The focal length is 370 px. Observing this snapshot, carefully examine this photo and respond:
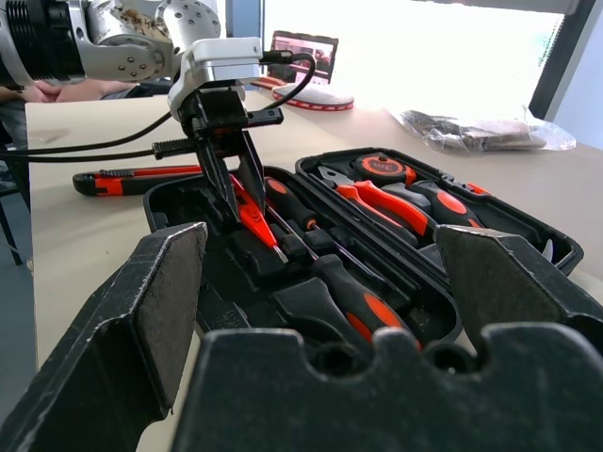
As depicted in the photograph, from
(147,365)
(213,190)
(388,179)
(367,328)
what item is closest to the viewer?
(147,365)

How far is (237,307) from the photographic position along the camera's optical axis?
0.214 metres

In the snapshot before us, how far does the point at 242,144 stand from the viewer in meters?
0.299

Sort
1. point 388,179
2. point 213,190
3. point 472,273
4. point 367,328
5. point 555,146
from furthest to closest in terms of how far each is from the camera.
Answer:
point 555,146
point 388,179
point 213,190
point 367,328
point 472,273

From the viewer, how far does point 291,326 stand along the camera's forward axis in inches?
8.47

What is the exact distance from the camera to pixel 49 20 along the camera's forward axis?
260 mm

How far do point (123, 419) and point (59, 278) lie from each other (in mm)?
230

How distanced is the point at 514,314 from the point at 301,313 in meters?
0.157

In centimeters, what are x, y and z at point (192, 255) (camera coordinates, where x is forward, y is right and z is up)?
(9.0, -2.5, -0.8)

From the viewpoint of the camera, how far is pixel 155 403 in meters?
0.066

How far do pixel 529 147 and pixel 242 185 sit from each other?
0.496 meters

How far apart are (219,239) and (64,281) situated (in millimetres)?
107

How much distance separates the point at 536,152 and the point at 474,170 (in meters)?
0.175

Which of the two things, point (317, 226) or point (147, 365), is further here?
point (317, 226)

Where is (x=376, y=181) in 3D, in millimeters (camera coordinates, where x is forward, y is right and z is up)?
(381, 81, 45)

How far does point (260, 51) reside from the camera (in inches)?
9.43

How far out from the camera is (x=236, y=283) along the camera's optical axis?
24.9 centimetres

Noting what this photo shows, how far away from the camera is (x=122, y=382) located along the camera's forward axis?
0.198ft

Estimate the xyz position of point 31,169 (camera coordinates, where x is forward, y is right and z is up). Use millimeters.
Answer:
(376, -272, 57)

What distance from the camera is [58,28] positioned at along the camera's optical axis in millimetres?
264

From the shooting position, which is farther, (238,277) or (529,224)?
(529,224)

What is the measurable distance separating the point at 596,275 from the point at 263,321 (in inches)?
11.47
